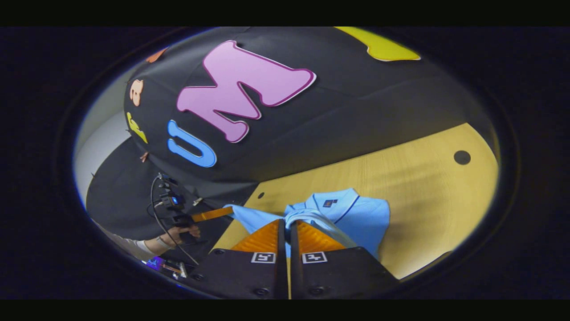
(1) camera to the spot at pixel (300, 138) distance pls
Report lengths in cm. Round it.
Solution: 48 centimeters.
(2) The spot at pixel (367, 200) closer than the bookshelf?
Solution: Not in the image.
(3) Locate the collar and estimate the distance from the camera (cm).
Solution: (331, 202), 40 centimeters
